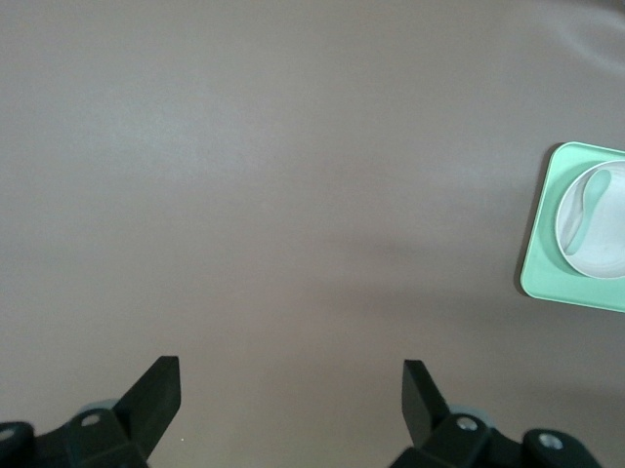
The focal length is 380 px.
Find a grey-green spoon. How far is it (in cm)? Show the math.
Pixel: (598, 184)
Edges: (566, 253), (604, 170)
Size in the image = √((604 − 566)² + (253 − 170)²) = 91 px
True size ≈ 14.9 cm
Depth = focal length × true size / size in the image = 380 × 14.9 / 91 = 62.2 cm
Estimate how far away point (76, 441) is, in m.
0.10
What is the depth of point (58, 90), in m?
0.57
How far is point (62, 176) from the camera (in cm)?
58.9
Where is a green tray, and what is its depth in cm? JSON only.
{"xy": [548, 278], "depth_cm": 65.0}
